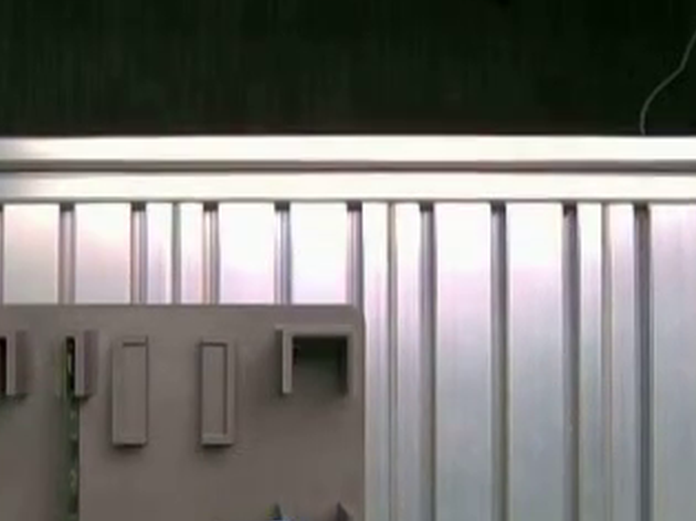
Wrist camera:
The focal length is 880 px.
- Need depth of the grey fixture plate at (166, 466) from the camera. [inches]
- Estimated at 17.8 in.
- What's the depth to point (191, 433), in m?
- I'd estimate 0.455 m.
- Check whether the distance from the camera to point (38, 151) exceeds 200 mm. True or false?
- True.
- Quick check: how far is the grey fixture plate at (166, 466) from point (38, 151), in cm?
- 18.7 cm or so.
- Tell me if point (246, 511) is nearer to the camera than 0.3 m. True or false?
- False.
